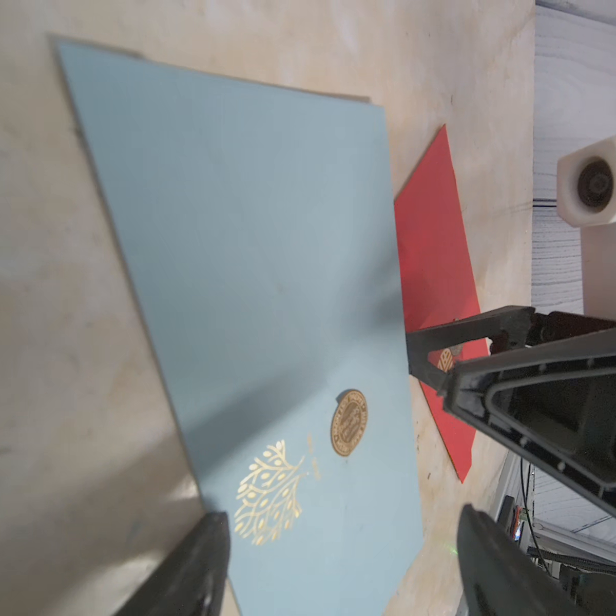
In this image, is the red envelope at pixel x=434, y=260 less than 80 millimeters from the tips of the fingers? nope
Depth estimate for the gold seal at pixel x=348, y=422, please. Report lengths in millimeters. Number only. 137
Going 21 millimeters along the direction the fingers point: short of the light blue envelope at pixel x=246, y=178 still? yep
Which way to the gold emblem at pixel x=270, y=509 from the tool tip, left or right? left
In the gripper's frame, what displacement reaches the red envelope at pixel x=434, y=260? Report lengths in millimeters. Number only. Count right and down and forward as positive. (56, -32, 127)
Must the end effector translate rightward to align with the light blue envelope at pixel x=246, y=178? nope
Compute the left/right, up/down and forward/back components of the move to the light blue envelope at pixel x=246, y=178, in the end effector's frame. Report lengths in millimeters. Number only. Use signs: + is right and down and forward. (-23, -80, 34)
